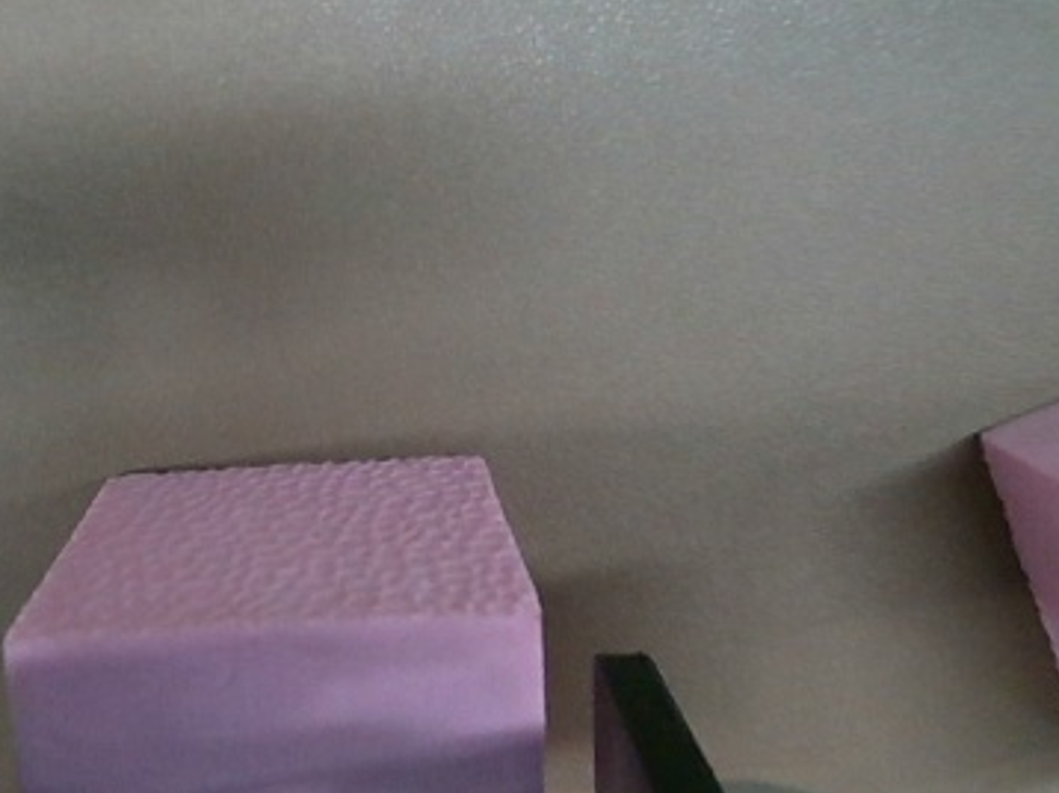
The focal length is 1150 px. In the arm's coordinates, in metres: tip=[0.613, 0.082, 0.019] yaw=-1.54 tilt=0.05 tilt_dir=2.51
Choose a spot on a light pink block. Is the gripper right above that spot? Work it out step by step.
Light pink block: at (279, 705)
Where the gripper would land: (289, 681)
Offset right in the picture ~ 0.003 m
Offset up in the picture ~ 0.017 m (measured in the arm's xy plane; from this camera angle, the point appears below the landing spot)
Picture right, in the arm's axes = (cos(yaw), sin(yaw)) = (cos(-1.54), sin(-1.54)) = (0.031, -1.000)
Picture up, in the arm's axes = (-sin(yaw), cos(yaw)) = (1.000, 0.031)
Move = offset right * picture right + offset up * picture up = 0.003 * (0.031, -1.000) + 0.017 * (1.000, 0.031) = (0.017, -0.002) m
New position = tip + move = (0.613, 0.082) + (0.017, -0.002) = (0.630, 0.080) m
Length of the move = sqrt(0.017**2 + (-0.002)**2) = 0.017 m
Lined up (within 0.02 m)? 0.017 < 0.02, so yes
